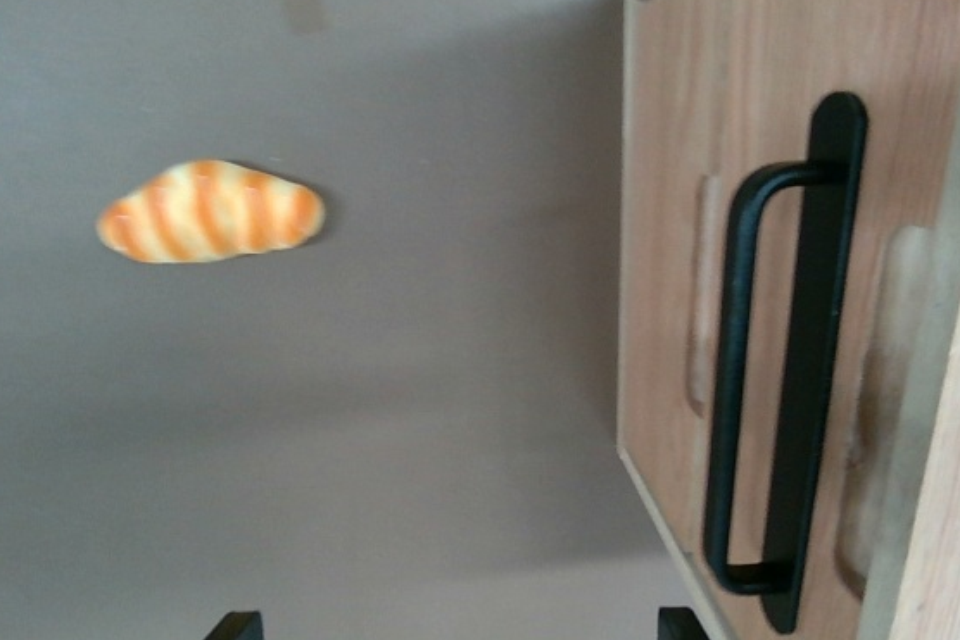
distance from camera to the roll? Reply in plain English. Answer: The depth is 16.3 in.
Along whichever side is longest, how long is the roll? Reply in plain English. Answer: 5.5 in, roughly.
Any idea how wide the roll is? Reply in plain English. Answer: It's about 2.4 in across.
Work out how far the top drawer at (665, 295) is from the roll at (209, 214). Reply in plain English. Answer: I'd say 11.2 in.
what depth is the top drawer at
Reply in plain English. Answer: About 15.6 in from the camera.
